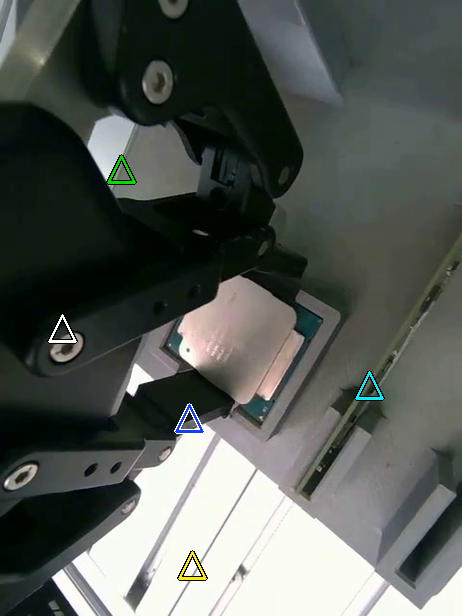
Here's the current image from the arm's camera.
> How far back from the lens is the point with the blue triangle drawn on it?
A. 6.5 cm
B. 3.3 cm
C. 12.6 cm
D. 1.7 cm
C
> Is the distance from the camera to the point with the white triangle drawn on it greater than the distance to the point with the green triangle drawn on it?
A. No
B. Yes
A
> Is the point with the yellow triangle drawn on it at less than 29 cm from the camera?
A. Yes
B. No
A
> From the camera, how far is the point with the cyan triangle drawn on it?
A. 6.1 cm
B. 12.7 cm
B
